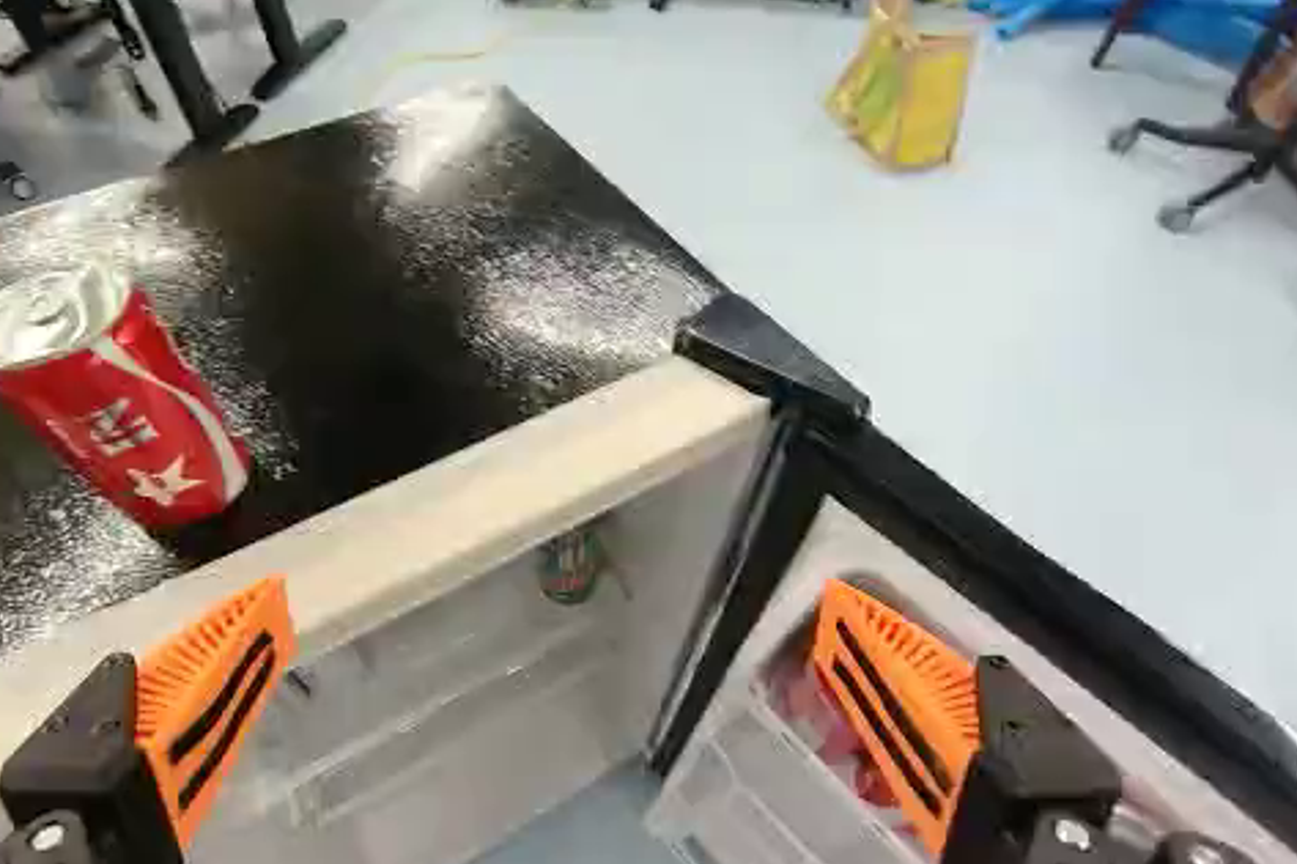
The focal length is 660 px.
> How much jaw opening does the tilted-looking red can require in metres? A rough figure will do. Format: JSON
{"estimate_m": 0.06}
